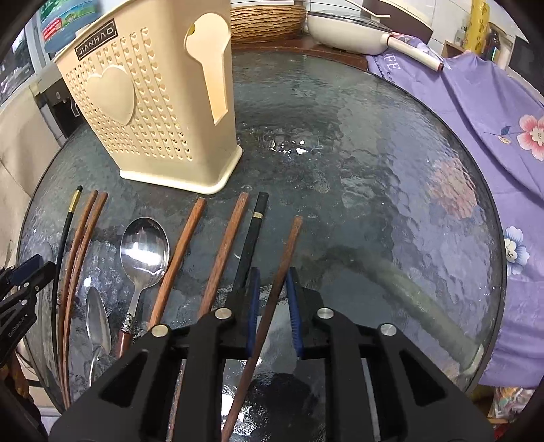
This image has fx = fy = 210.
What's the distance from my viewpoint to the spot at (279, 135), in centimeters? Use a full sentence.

The spot at (279, 135) lies at roughly 20.9 centimeters from the camera.

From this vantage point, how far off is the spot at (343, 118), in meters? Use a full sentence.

From where the picture was taken, the spot at (343, 118) is about 0.232 meters away.

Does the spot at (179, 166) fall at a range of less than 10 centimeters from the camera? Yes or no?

No

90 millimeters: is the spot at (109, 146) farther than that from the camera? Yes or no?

Yes

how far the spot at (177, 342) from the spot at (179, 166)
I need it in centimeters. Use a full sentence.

The estimated distance from the spot at (179, 166) to the spot at (177, 342) is 13.0 centimeters.

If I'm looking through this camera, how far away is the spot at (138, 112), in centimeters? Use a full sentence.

The distance between the lens and the spot at (138, 112) is 10.5 centimeters.

